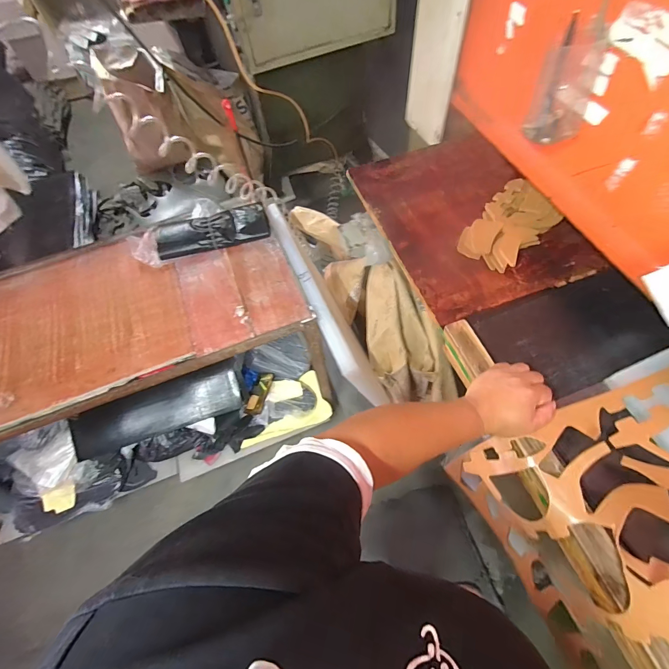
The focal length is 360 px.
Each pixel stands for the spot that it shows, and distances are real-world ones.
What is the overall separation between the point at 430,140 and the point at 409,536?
3.890 feet

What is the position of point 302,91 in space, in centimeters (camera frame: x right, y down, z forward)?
(-13.8, -105.4, 154.4)

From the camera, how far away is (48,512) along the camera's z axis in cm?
117.2

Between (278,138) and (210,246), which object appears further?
(278,138)

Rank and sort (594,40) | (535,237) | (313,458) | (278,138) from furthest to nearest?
(278,138)
(535,237)
(594,40)
(313,458)

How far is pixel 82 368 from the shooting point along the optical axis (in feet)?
2.822

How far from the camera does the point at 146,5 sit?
4.709 ft

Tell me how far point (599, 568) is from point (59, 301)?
3.914ft

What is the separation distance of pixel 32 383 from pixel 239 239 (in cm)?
60.7

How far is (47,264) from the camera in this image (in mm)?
1012

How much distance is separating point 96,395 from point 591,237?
1014 mm

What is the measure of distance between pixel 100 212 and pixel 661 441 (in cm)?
223.7

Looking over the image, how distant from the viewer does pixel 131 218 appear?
1.788 metres

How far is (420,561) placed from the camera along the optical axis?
1161mm

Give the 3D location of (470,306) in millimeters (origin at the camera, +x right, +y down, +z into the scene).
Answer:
(218, -44, 569)

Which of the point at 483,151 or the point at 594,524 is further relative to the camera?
the point at 483,151

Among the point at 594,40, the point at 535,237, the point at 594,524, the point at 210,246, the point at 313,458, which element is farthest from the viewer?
the point at 210,246

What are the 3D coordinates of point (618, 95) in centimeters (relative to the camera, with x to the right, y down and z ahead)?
(35.8, -30.1, 44.8)

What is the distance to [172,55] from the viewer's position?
5.765ft

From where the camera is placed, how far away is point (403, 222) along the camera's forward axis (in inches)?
26.70

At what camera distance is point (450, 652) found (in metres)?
0.194

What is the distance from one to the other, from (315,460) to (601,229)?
0.529 m
